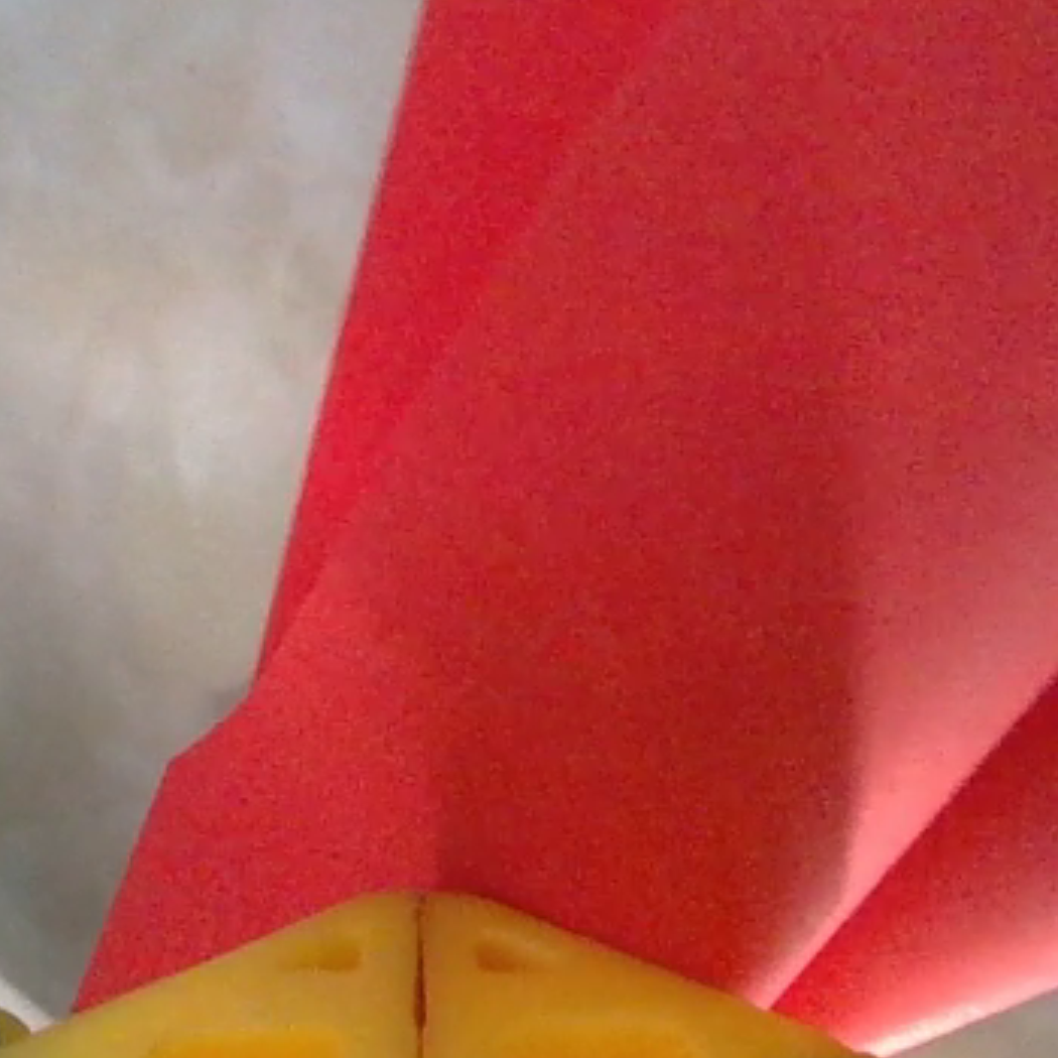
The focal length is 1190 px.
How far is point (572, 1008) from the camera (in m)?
0.071
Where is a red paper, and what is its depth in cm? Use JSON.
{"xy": [944, 249], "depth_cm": 6.2}
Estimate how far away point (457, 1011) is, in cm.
7.1
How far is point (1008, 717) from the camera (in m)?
0.066
